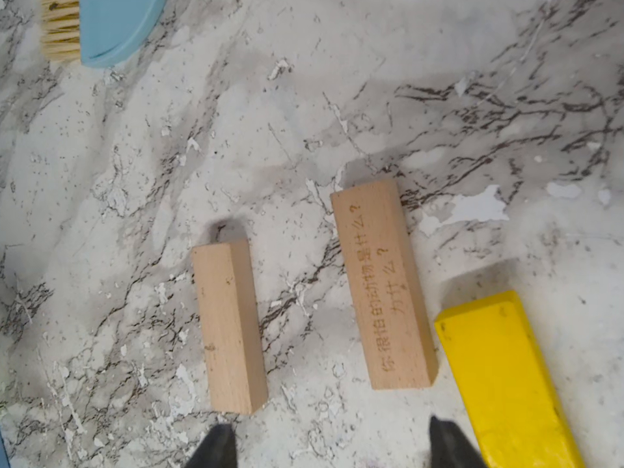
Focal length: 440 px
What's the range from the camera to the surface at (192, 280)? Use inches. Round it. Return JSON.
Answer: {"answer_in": 9}
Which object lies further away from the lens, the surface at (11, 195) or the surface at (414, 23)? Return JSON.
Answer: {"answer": "surface at (11, 195)"}
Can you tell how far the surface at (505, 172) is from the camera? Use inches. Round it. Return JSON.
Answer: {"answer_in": 6}
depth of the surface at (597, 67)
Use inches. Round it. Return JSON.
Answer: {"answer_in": 6}
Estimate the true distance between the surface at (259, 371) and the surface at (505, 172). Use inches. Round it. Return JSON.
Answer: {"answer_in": 6}
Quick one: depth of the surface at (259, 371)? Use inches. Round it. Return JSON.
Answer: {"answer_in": 9}
